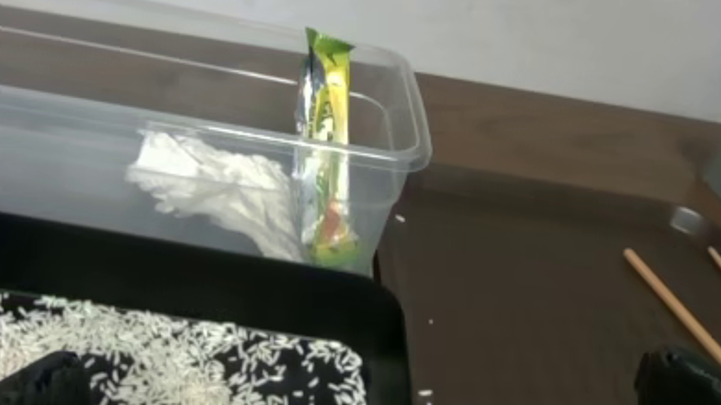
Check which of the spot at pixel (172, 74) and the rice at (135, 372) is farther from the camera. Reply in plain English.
Out of the spot at pixel (172, 74) and the rice at (135, 372), the one further from the camera is the spot at pixel (172, 74).
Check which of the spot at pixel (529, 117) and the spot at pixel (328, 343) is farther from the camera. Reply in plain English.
Out of the spot at pixel (529, 117) and the spot at pixel (328, 343), the one further from the camera is the spot at pixel (529, 117).
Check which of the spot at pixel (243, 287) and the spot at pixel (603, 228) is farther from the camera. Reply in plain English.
Out of the spot at pixel (243, 287) and the spot at pixel (603, 228), the one further from the camera is the spot at pixel (603, 228).
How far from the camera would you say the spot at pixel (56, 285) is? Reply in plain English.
From the lens, the spot at pixel (56, 285) is about 28.9 cm away.
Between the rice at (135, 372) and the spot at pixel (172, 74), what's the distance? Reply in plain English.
The distance separating the rice at (135, 372) and the spot at pixel (172, 74) is roughly 18.8 cm.
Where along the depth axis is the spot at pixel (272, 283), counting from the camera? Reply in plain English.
The spot at pixel (272, 283) appears at a camera distance of 29.3 cm.
